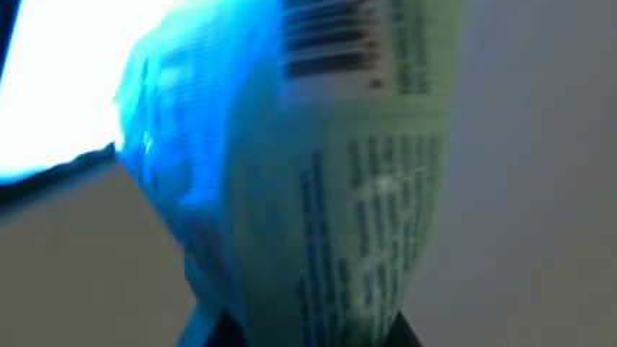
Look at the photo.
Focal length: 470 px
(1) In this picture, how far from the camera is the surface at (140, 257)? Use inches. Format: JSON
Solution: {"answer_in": 8}
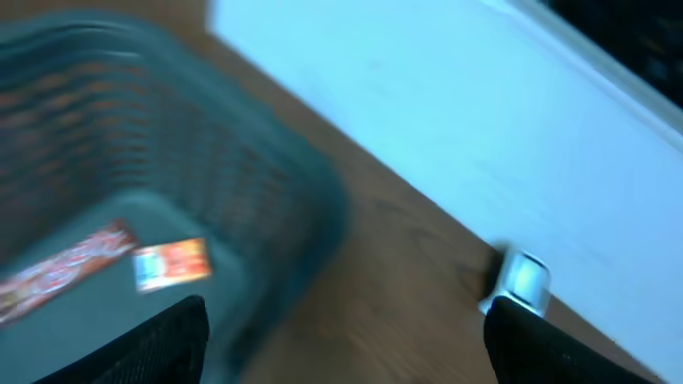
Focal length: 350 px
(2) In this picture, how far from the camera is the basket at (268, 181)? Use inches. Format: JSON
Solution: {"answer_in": 14}
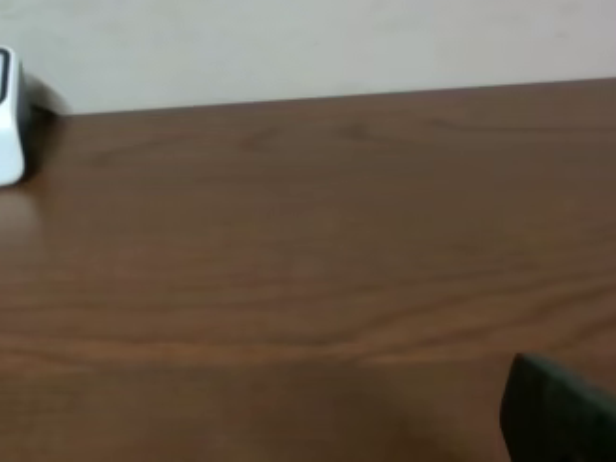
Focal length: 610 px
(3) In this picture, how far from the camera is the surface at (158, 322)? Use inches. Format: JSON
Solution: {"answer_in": 13}
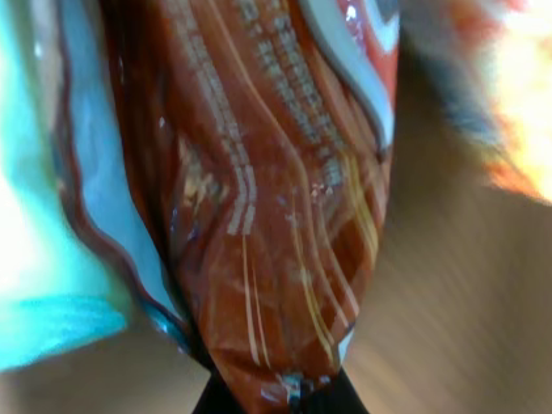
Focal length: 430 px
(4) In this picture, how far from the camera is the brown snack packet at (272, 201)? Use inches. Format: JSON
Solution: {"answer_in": 3}
